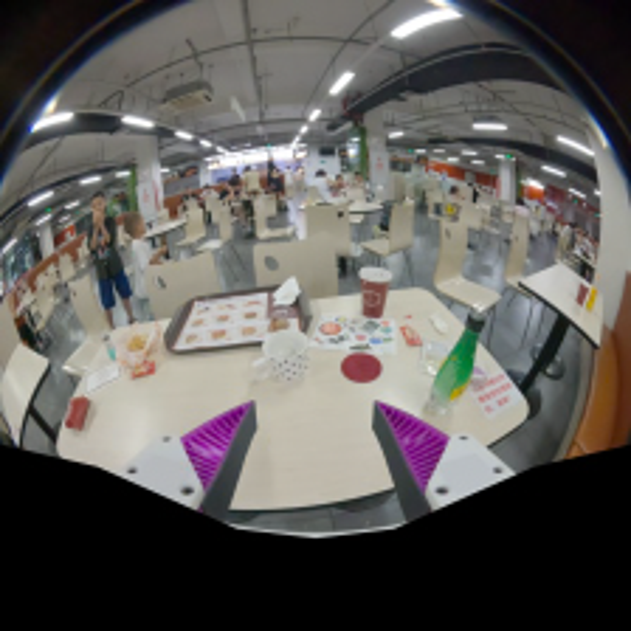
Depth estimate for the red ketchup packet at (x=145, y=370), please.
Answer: 50.9 cm
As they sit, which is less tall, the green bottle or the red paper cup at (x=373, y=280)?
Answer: The red paper cup
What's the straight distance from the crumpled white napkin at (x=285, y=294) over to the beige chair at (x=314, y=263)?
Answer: 29.8 cm
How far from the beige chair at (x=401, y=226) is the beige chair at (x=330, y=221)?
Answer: 64.3 cm
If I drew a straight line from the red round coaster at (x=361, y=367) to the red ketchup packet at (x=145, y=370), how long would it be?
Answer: 54.4 cm
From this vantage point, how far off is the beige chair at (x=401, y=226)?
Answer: 194.9 cm
